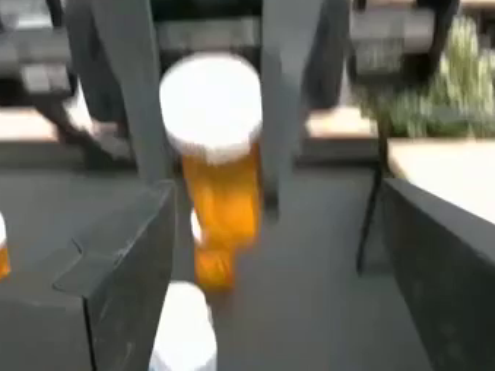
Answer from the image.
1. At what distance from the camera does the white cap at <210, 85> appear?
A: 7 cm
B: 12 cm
B
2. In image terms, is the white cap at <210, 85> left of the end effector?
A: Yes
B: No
A
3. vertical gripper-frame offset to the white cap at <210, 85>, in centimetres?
Up: 2 cm
